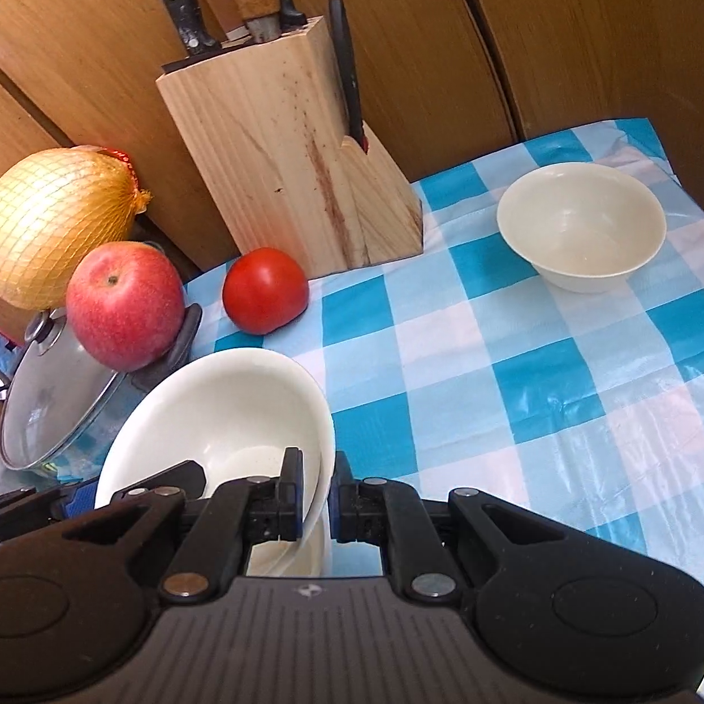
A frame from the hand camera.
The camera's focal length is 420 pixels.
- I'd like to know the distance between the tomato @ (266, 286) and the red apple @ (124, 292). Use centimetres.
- Approximately 12 centimetres
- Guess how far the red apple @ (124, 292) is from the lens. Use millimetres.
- Approximately 244 millimetres
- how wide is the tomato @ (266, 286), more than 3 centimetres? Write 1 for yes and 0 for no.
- 1
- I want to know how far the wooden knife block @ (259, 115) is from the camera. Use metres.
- Approximately 0.25 metres
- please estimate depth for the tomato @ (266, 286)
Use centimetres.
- Approximately 32 centimetres
